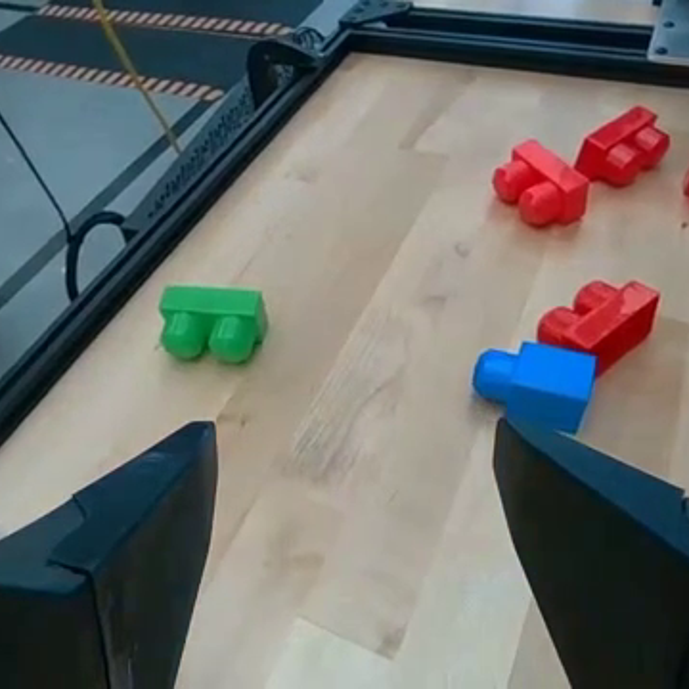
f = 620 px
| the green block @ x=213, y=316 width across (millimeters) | 42 |
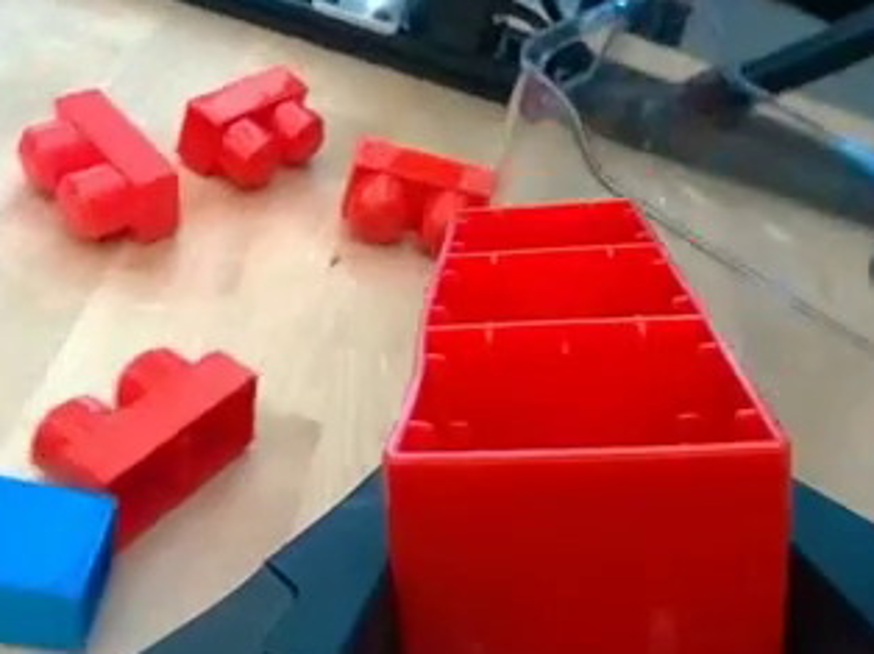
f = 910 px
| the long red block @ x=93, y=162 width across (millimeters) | 45 |
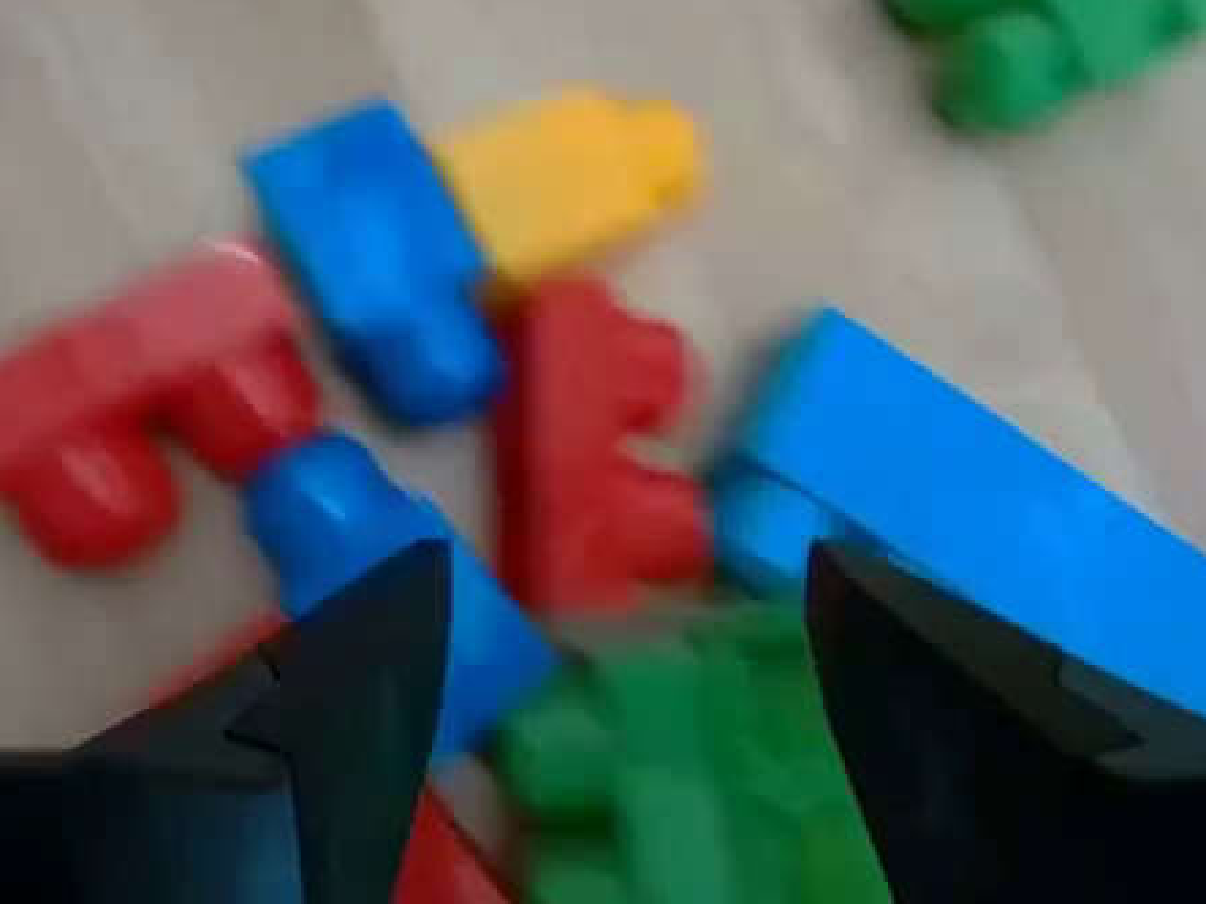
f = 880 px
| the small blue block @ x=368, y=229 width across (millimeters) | 33 |
